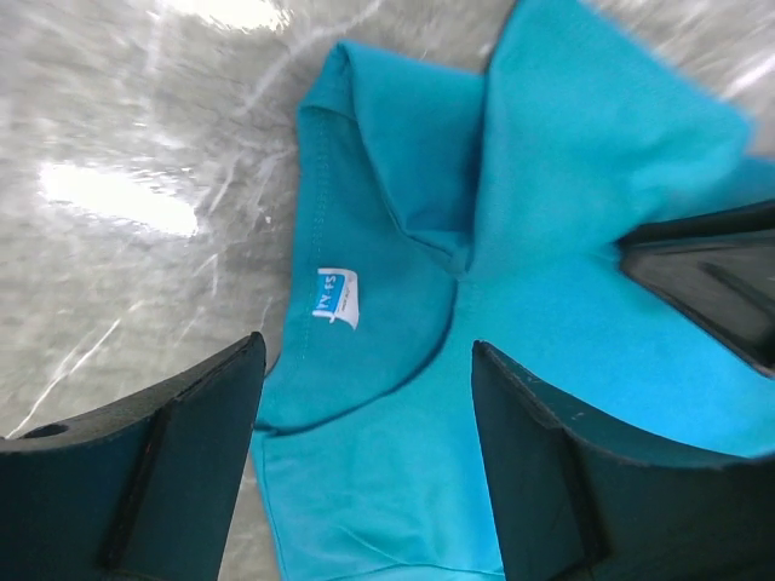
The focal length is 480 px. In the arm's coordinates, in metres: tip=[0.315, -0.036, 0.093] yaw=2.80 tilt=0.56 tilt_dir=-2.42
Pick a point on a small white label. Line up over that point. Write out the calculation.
Small white label: at (337, 283)
Going straight down, the gripper lands at: (325, 267)
Offset right in the picture ≈ 0.005 m
Offset up in the picture ≈ -0.009 m
Picture right, in the arm's axes = (cos(yaw), sin(yaw)) = (cos(2.80), sin(2.80)) = (-0.942, 0.335)
Picture up, in the arm's axes = (-sin(yaw), cos(yaw)) = (-0.335, -0.942)
Move = offset right × picture right + offset up × picture up = 0.005 × (-0.942, 0.335) + (-0.009) × (-0.335, -0.942) = (-0.002, 0.010) m
New position = tip + move = (0.315, -0.036) + (-0.002, 0.010) = (0.313, -0.026) m
Length of the move = √((-0.002)² + 0.010²) = 0.010 m
Already lined up (within 0.02 m)? 0.010 < 0.02, so yes
